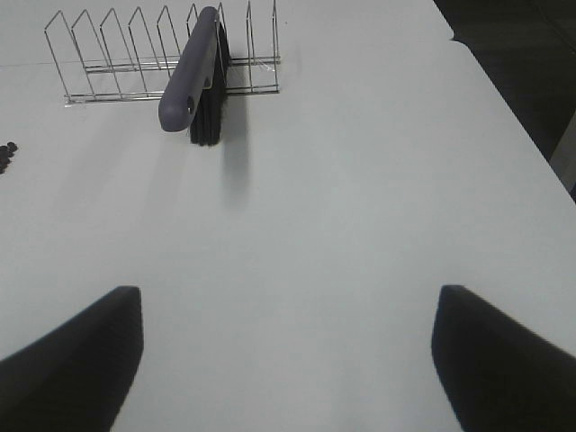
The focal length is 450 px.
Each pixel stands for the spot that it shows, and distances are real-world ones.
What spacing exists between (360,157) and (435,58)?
266mm

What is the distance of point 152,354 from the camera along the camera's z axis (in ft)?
1.259

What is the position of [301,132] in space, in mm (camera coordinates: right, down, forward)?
(17, -88, 583)

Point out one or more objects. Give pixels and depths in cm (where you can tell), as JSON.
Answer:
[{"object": "wire rack", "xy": [136, 54]}, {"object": "brush", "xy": [193, 73], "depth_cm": 44.8}]

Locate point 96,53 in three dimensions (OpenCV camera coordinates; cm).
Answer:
(-31.3, -24.0, 74.2)

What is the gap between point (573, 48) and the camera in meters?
2.360

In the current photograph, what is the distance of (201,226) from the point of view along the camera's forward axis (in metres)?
0.480

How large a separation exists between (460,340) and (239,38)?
28.94 inches

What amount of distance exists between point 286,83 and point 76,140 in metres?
0.299

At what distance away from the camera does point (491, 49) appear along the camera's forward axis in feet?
7.792

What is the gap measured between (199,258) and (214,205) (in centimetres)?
7.2

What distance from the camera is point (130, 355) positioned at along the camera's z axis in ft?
0.361

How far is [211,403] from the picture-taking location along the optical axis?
35.4 cm

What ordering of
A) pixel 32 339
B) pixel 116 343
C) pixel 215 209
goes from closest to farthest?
pixel 116 343 < pixel 32 339 < pixel 215 209

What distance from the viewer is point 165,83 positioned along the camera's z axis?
67.8 centimetres

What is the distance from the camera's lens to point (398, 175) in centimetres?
52.1

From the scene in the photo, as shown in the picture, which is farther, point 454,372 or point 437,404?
point 437,404

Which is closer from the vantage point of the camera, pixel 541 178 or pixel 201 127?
pixel 541 178
